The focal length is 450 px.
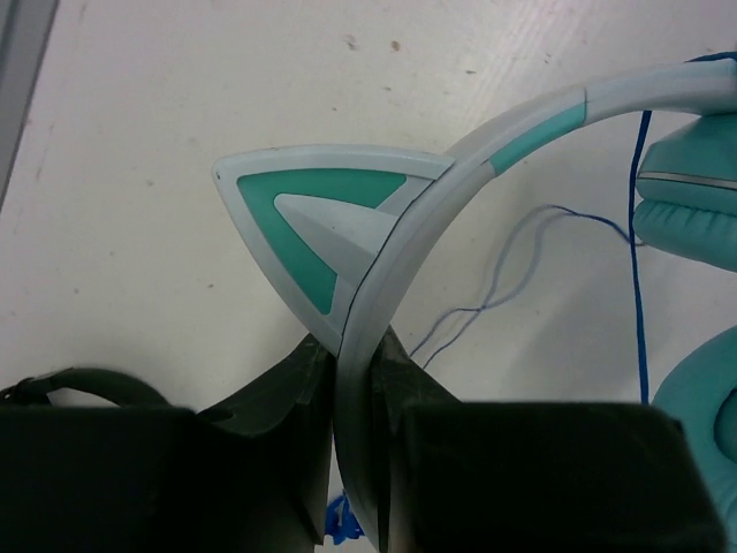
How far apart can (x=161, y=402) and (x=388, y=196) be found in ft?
1.012

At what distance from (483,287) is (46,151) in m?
0.315

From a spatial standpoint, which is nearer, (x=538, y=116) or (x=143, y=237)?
(x=538, y=116)

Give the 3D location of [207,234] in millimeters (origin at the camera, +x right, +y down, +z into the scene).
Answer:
(-113, -33, 310)

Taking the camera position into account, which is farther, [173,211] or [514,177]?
[173,211]

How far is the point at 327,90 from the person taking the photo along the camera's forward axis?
277 mm

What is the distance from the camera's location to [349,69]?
0.893 ft

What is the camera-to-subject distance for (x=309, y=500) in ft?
0.285

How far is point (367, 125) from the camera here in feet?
0.914

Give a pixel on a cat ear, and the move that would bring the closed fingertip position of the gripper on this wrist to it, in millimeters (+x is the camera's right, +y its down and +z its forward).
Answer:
(312, 225), offset (-8, -30, -46)

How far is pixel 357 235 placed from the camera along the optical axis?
10.3 cm

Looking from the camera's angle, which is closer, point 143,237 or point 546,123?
point 546,123

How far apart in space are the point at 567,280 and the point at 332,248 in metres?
0.226

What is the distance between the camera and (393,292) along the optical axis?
0.107 meters

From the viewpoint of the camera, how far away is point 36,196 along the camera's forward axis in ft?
1.050

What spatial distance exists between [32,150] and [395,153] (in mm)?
329

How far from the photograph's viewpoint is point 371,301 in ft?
0.350

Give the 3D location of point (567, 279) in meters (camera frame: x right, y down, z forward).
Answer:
(0.124, -0.002, 0.285)
